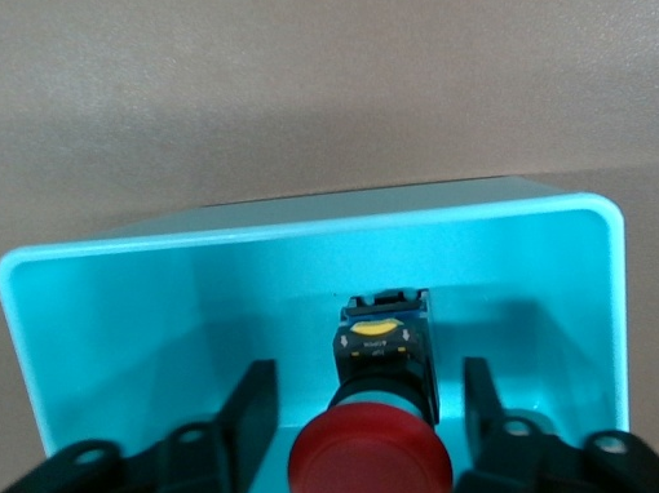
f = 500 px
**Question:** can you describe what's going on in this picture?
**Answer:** a bright blue plastic bin sits on a plain brownish-grey surface, with a push-button that has a red cap and a black body inside it. two black gripper fingers reach in from the bottom edge, one on either side of the button. there's nothing else in the bin that's easy to see.

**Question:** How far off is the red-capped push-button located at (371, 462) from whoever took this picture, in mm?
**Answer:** 107

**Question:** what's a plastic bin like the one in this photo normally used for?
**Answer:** storing or sorting small items

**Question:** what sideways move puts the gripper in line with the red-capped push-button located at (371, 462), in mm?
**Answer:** 4 right

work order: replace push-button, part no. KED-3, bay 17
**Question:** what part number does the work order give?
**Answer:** KED-3

